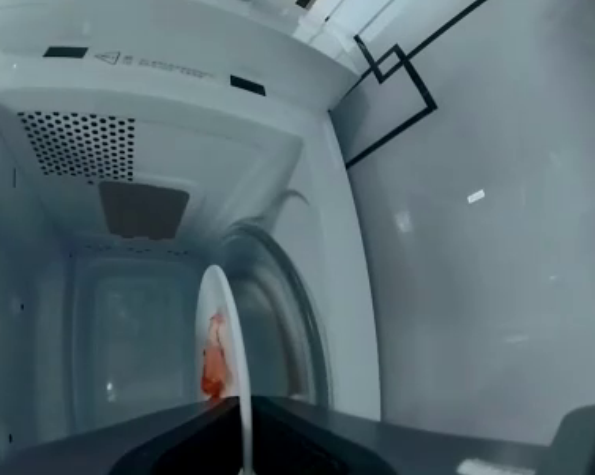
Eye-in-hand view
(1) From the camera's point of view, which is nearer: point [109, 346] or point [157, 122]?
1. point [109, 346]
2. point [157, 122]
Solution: 2
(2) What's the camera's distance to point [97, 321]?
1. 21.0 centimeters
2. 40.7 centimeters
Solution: 1
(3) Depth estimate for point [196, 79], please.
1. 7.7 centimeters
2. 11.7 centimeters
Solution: 2
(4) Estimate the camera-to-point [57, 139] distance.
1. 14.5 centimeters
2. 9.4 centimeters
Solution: 2
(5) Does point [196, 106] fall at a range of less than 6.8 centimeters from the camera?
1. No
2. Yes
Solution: 1
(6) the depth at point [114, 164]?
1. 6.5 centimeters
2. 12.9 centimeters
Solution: 2
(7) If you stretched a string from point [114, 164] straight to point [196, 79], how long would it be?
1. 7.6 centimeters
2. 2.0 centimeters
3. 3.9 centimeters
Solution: 1
